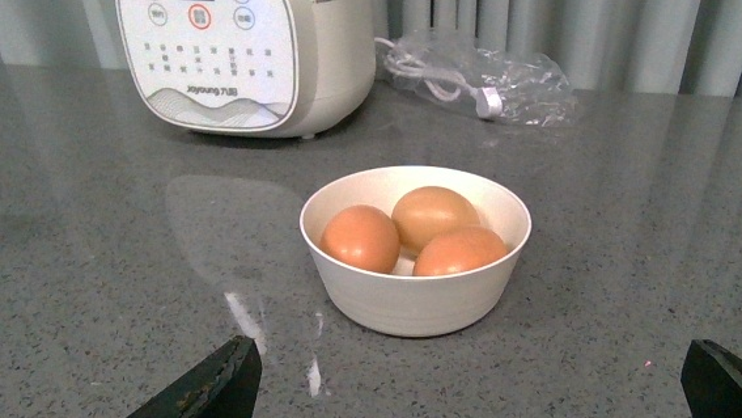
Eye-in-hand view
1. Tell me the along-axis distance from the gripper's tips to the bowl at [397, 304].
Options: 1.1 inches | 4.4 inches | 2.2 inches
4.4 inches
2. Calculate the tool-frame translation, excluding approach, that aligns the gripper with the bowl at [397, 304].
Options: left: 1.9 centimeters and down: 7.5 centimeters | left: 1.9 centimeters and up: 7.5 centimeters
left: 1.9 centimeters and down: 7.5 centimeters
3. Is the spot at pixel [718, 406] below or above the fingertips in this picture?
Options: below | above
below
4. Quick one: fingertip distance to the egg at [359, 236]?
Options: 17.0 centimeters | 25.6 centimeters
17.0 centimeters
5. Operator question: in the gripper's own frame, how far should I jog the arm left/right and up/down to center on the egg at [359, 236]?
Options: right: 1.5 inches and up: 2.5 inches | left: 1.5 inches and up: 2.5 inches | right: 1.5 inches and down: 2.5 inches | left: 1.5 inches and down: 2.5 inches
left: 1.5 inches and down: 2.5 inches
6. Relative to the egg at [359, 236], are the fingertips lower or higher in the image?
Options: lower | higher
lower
